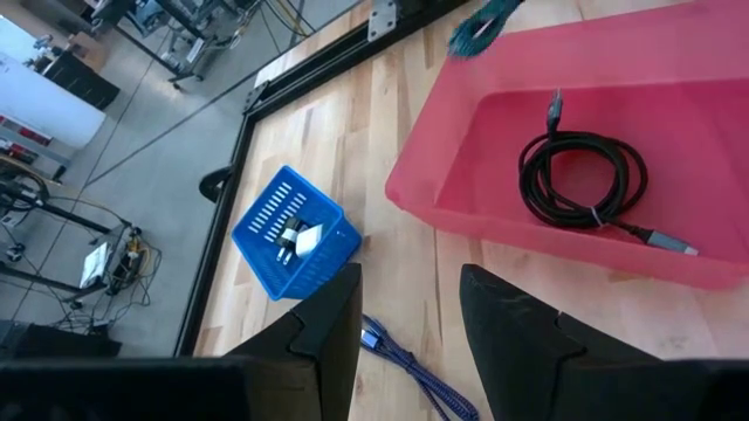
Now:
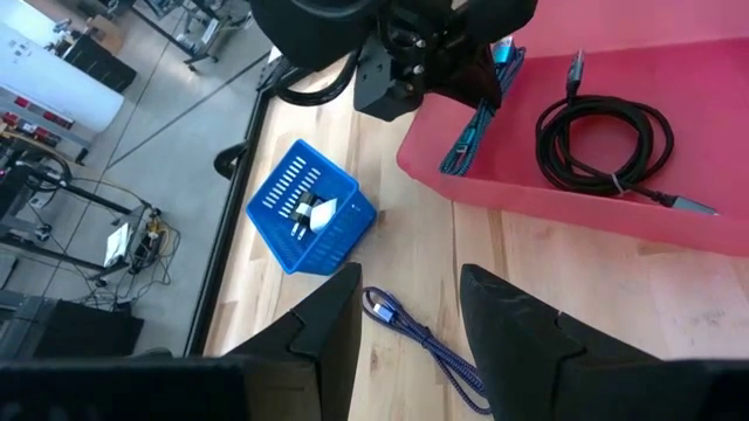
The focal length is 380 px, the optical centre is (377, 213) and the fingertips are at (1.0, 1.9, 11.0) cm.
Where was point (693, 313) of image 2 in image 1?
[659, 338]
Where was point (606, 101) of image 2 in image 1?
[585, 137]
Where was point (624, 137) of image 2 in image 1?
[602, 172]
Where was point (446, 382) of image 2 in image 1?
[430, 408]
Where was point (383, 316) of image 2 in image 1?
[368, 342]
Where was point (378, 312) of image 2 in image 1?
[363, 338]
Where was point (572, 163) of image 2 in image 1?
[554, 196]
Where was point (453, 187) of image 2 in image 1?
[435, 217]
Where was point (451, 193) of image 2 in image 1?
[434, 222]
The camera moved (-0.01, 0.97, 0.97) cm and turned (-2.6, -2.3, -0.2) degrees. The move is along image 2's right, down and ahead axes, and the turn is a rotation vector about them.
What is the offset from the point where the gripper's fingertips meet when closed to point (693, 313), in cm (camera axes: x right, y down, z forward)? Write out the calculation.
Same point in image 1: (659, 338)
Lens distortion: small
Corrected for the turn = (659, 338) rotated by (2.6, 2.3, 0.2) degrees = (679, 324)
Disparity in x = 679 - 693 = -14 px
Pixels from centre = 679 - 377 = 302 px
Depth = (focal length * move right - pixels from centre * move ahead) / disparity = (380 * (-0.01) - 302 * 0.97) / (-14) = (-3.8 - 292.94) / (-14) = -296.74 / (-14) = 21.2 cm
Right of the camera: about 17.9 cm
Down from the camera: about 5.7 cm
Offset = (right, down, depth) - fingertips = (17.9, 5.7, 21.2) - (1.0, 1.9, 11.0) = (16.9, 3.8, 10.2) cm
Is that point where the fingertips would close? no
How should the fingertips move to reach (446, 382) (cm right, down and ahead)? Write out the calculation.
Same point in image 1: (430, 408)
Lens distortion: small
Corrected for the turn = (430, 408) rotated by (2.6, 2.3, 0.2) degrees = (444, 388)
Disparity in y = 388 - 382 = 6 px, too small to triangulate
Depth by eye: about 29.0 cm
Right of the camera = (x - centre x) * depth / focal length = (446 - 377) * 29.0 / 380 = 5.3 cm
Down from the camera = (y - centre y) * depth / focal length = (382 - 213) * 29.0 / 380 = 12.9 cm
Offset = (right, down, depth) - fingertips = (5.3, 12.9, 29.0) - (1.0, 1.9, 11.0) = (4.3, 11.0, 18.0) cm
Is that point where the fingertips would close? no
